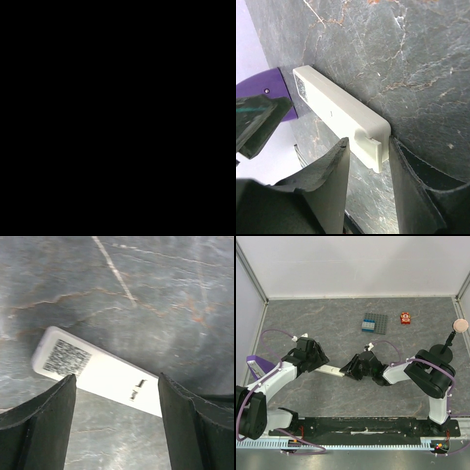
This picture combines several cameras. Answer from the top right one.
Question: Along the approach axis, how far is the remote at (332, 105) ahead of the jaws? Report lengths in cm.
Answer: 3.9 cm

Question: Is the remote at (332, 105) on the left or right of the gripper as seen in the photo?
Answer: left

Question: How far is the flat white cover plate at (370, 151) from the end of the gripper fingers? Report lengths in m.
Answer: 0.008 m

